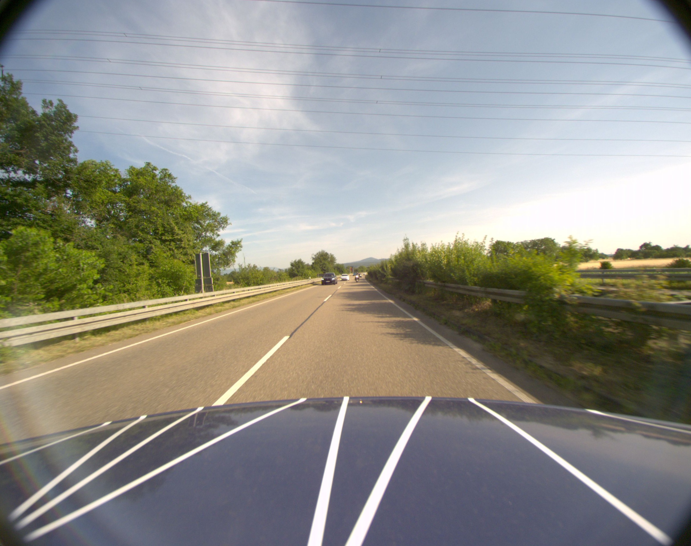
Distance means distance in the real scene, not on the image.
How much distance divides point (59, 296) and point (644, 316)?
1536 centimetres

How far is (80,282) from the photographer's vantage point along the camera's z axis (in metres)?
8.71

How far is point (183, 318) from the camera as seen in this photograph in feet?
31.1

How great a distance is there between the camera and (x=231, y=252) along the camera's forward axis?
3517 cm

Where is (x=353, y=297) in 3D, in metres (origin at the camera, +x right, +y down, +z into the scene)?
(0.48, 1.47, 16.55)

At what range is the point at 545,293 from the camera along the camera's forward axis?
4.54 metres

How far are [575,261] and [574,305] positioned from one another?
4.43 feet

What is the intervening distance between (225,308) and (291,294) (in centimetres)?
880

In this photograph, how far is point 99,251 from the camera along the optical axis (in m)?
17.7

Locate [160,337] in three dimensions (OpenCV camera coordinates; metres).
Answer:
(-5.57, 1.83, 7.24)

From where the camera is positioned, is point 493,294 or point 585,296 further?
point 493,294

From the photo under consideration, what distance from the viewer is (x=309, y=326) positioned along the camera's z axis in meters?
7.81

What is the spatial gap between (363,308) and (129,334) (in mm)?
8361

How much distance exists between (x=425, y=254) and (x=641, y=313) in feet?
31.6

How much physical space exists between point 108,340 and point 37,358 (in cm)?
135

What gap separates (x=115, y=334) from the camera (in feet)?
23.2

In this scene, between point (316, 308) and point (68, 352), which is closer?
point (68, 352)

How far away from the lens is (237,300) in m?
13.5

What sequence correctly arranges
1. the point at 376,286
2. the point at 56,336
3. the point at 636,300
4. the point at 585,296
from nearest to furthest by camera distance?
1. the point at 636,300
2. the point at 585,296
3. the point at 56,336
4. the point at 376,286

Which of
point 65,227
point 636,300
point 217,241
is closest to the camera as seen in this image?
point 636,300

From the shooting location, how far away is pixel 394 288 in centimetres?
1991

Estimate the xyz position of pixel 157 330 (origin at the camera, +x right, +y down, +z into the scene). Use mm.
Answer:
(-6024, 1753, 7718)

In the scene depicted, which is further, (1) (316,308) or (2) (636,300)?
(1) (316,308)
